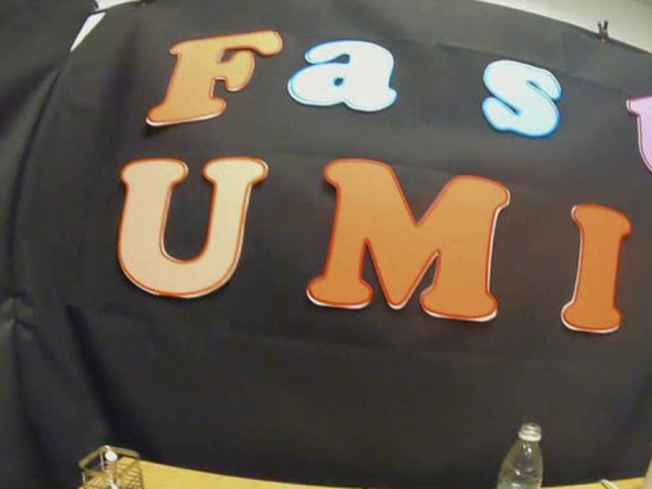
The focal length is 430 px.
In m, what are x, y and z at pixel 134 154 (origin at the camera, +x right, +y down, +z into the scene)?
(-0.432, -0.245, 0.872)

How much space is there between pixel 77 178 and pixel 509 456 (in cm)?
107.7

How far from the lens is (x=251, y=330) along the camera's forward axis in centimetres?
79.1

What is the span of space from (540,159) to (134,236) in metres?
0.857

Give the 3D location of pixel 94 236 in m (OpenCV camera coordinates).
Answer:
(-0.515, -0.044, 0.849)

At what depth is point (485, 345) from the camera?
74.6 cm

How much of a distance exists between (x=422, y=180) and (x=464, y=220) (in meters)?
0.121

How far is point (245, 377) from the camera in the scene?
78.0 cm

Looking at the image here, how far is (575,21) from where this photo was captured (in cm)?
89.0

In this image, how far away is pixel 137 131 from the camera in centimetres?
88.0

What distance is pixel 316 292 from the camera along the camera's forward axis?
0.789 meters

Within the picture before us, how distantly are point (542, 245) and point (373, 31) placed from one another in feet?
2.204

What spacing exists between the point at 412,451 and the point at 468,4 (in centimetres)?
120.1

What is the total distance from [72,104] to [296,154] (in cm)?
64.0

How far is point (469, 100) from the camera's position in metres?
0.832

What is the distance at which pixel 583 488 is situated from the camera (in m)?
0.612

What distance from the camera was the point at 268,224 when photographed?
0.816 meters

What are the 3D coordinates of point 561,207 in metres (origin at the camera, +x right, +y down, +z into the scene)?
(0.473, -0.106, 0.775)
